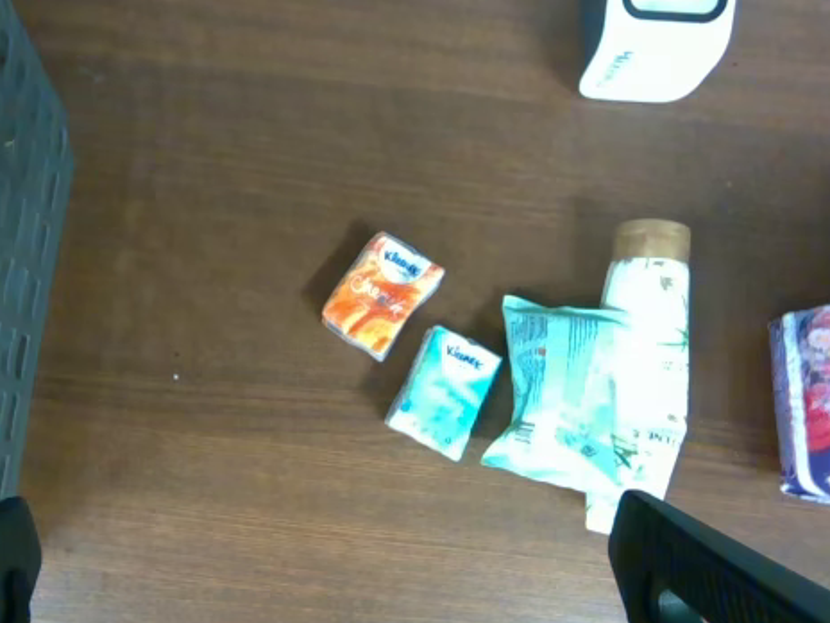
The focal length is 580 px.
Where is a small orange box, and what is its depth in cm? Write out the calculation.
Position in the image: (389, 283)
Edge pixels: (349, 341), (413, 249)
Span in the image = sqrt((413 - 349)^2 + (341 - 249)^2) = 112 px
Physical span: about 7.8 cm
Distance from the camera = focal length * physical span / span in the image = 580 * 7.8 / 112 = 40.4 cm
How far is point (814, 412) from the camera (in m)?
0.35
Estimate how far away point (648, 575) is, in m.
0.09
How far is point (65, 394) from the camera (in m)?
0.40
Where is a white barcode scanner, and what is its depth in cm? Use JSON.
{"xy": [655, 40], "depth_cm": 40.2}
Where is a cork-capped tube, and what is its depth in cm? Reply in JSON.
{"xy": [646, 238], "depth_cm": 38.9}
